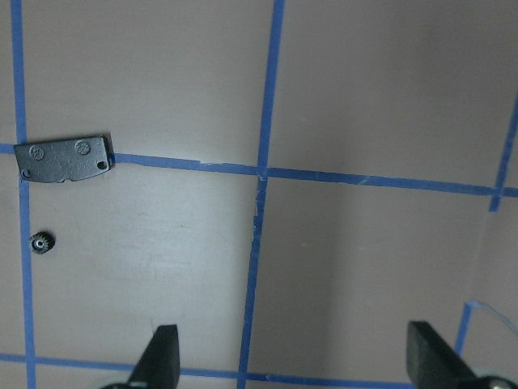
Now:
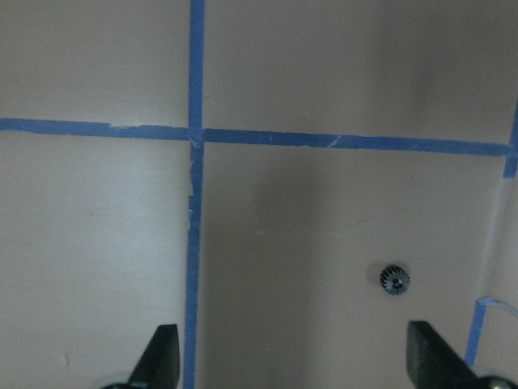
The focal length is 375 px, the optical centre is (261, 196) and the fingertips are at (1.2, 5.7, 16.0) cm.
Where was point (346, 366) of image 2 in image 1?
[361, 351]
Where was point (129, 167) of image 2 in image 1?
[211, 193]
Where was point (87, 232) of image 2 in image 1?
[176, 240]
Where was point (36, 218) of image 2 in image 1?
[140, 228]
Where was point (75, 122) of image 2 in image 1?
[174, 159]
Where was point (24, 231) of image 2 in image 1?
[130, 238]
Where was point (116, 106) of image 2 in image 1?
[205, 148]
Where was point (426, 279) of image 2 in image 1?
[426, 285]
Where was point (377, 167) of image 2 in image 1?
[394, 200]
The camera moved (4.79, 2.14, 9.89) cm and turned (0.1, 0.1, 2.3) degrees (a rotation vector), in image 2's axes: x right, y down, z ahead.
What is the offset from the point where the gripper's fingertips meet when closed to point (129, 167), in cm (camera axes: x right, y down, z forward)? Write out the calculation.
Same point in image 1: (211, 193)
Lens distortion: small
Corrected for the turn = (211, 193) rotated by (-0.1, -0.1, -2.3) degrees = (210, 196)
Parallax in x = 210 - 129 = 81 px
Pixels from centre = 210 - 261 = -51 px
Depth = (focal length * move right - pixels from centre * move ahead) / parallax = (375 * 4.79 - (-51) * 9.89) / 81 = (1796.25 - (-504.39)) / 81 = 2300.64 / 81 = 28.4 cm
Right of the camera = (x - centre x) * depth / focal length = (129 - 261) * 28.4 / 375 = -10.0 cm
Down from the camera = (y - centre y) * depth / focal length = (167 - 196) * 28.4 / 375 = -2.2 cm
From the fingertips = (right, down, depth) - fingertips = (-10.0, -2.2, 28.4) - (1.2, 5.7, 16.0) = (-11.2, -7.9, 12.4) cm
If I closed now, would that point be between the fingertips? no
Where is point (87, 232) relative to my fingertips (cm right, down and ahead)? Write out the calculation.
Same point in image 1: (176, 240)
Lens distortion: small
Corrected for the turn = (176, 240) rotated by (-0.1, -0.1, -2.3) degrees = (177, 244)
Parallax in x = 177 - 87 = 90 px
Pixels from centre = 177 - 261 = -84 px
Depth = (focal length * move right - pixels from centre * move ahead) / parallax = (375 * 4.79 - (-84) * 9.89) / 90 = (1796.25 - (-830.76)) / 90 = 2627.01 / 90 = 29.2 cm
Right of the camera = (x - centre x) * depth / focal length = (87 - 261) * 29.2 / 375 = -13.5 cm
Down from the camera = (y - centre y) * depth / focal length = (232 - 196) * 29.2 / 375 = 2.8 cm
From the fingertips = (right, down, depth) - fingertips = (-13.5, 2.8, 29.2) - (1.2, 5.7, 16.0) = (-14.7, -2.9, 13.2) cm
If I closed now, would that point be between the fingertips? no
